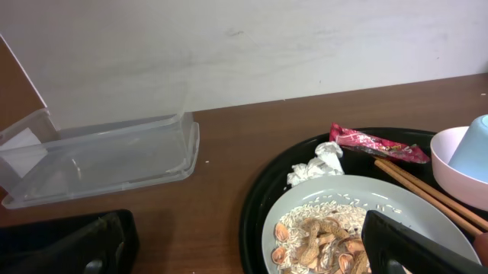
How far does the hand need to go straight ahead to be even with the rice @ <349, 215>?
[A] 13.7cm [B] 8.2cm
[A] 13.7cm
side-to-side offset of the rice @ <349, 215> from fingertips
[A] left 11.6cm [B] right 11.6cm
[B] right 11.6cm
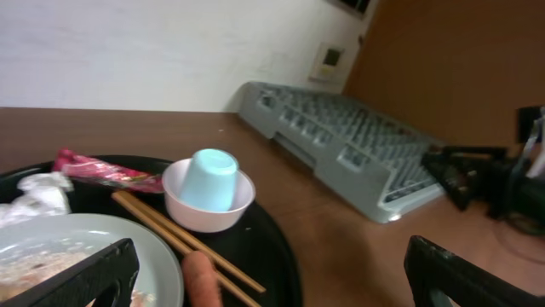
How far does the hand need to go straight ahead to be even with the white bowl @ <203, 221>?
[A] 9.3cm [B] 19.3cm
[B] 19.3cm
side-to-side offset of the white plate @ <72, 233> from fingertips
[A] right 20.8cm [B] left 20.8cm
[B] left 20.8cm
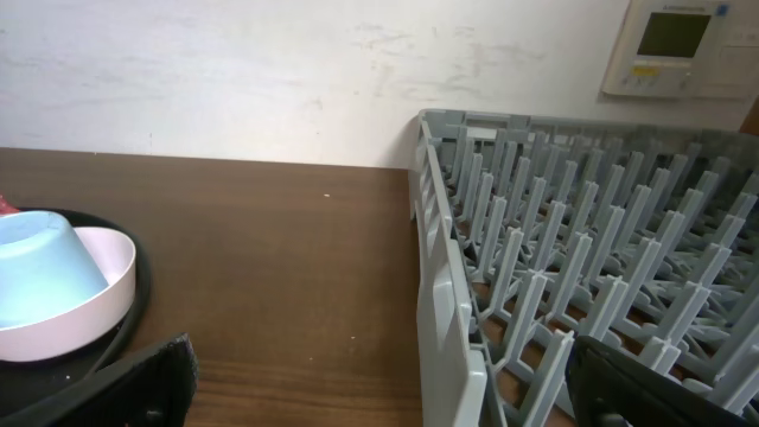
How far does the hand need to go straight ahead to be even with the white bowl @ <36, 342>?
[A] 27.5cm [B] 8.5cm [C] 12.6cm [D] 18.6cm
[C] 12.6cm
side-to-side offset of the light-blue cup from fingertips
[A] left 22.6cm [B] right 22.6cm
[A] left 22.6cm
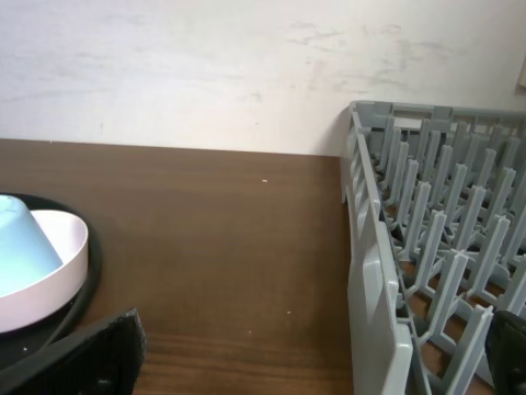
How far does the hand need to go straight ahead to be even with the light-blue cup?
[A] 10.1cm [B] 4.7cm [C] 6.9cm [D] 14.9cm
[D] 14.9cm
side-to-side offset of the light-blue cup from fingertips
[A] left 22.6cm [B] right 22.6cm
[A] left 22.6cm
